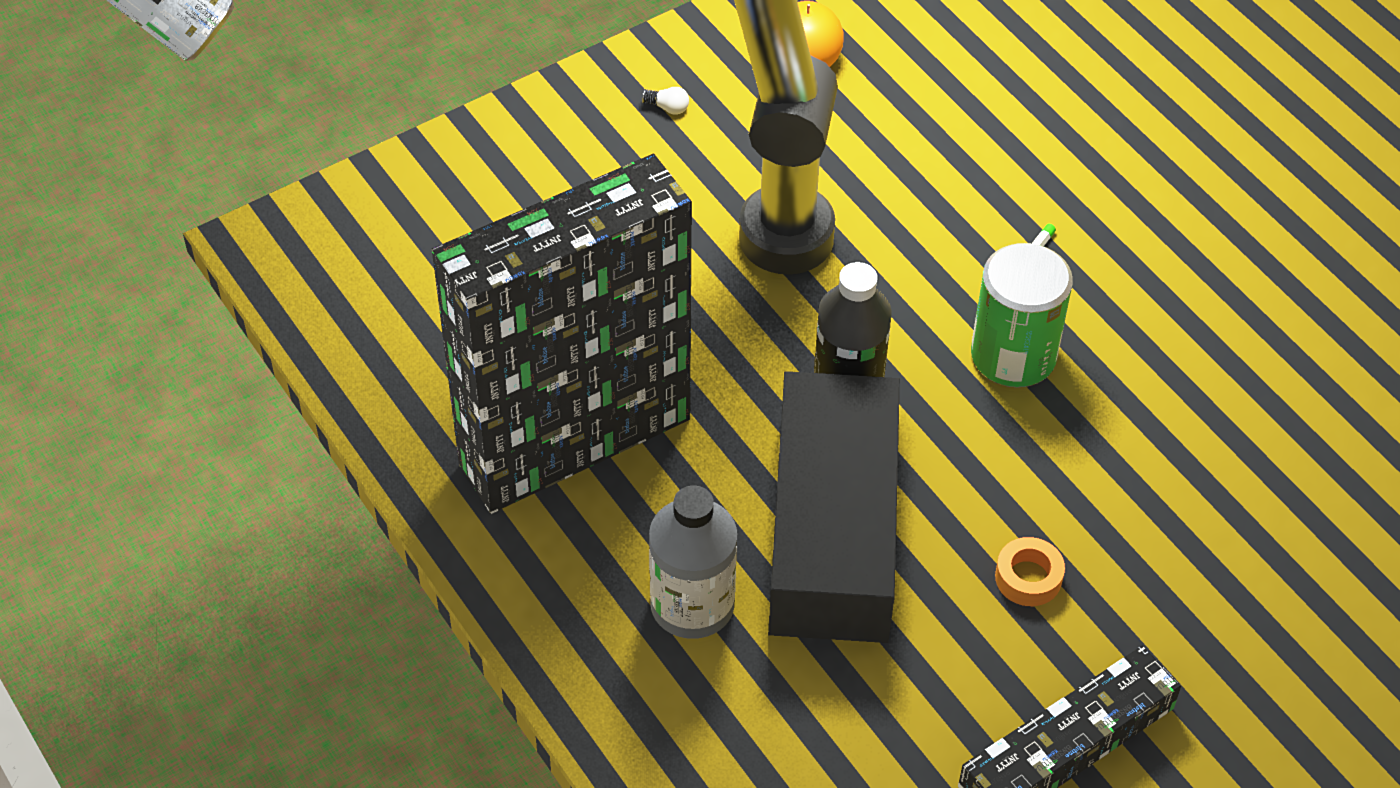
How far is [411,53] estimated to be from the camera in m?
3.37

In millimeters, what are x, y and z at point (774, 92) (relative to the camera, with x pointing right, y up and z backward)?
(61, 247, -1932)

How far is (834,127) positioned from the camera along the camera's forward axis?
7.208 feet

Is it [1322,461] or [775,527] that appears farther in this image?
[1322,461]

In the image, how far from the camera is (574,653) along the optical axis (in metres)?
1.85

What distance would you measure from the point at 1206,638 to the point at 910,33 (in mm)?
705

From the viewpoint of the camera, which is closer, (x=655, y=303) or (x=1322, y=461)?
(x=655, y=303)

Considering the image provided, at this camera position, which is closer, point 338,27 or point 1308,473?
point 1308,473

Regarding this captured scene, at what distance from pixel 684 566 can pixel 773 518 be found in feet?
0.55

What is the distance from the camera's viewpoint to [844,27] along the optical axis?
7.470 ft

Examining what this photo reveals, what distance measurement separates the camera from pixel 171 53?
336.5cm

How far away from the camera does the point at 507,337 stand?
5.807 feet

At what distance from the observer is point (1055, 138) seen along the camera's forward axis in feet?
7.19

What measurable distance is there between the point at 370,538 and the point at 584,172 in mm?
856

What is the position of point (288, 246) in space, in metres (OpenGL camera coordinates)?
(-0.367, 0.132, -2.104)

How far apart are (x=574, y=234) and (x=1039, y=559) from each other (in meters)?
0.47

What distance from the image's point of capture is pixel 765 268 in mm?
2085
